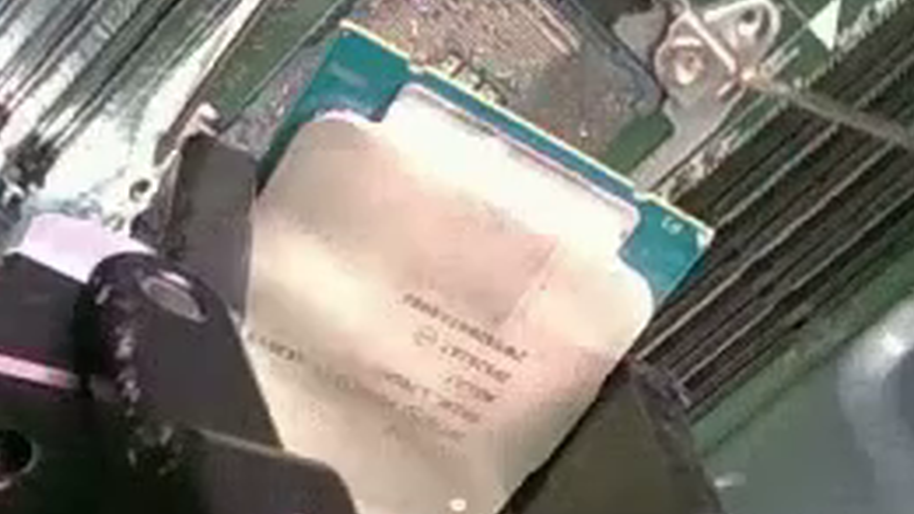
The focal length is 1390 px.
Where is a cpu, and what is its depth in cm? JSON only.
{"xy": [446, 354], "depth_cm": 14.6}
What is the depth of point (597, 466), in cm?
14.6
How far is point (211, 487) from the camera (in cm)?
8.6
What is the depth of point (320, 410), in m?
0.149
